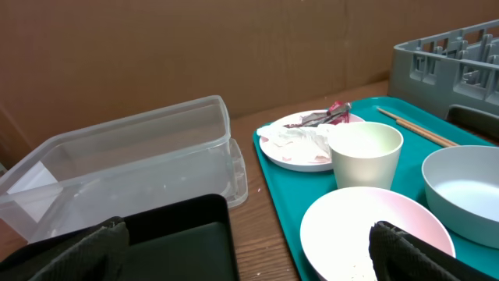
Q: If only the left half of the picture were kept, would the cup be cropped out?
A: Yes.
Q: Reading the camera's view from left to right, is the gripper reached after the cup?
A: No.
